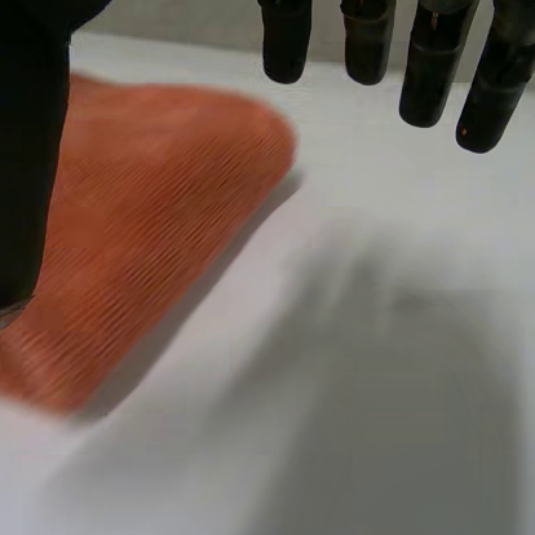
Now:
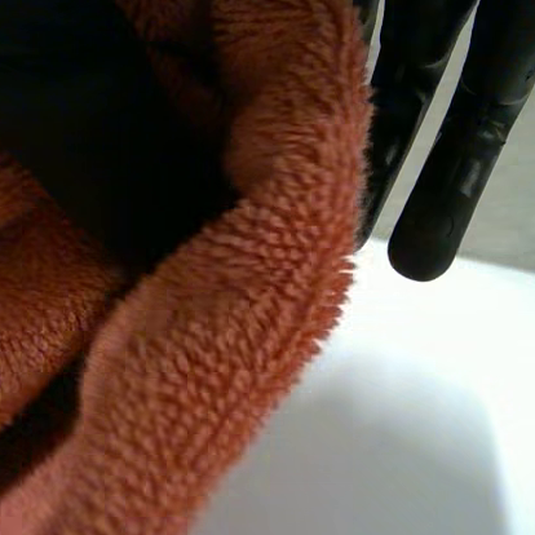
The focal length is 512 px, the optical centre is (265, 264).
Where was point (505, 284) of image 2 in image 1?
out of view
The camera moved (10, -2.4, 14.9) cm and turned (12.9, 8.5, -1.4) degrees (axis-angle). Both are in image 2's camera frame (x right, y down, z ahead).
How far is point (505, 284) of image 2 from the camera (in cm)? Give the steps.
Match in image 1: out of view, so can't triangulate
Depth ~ 40.4 cm
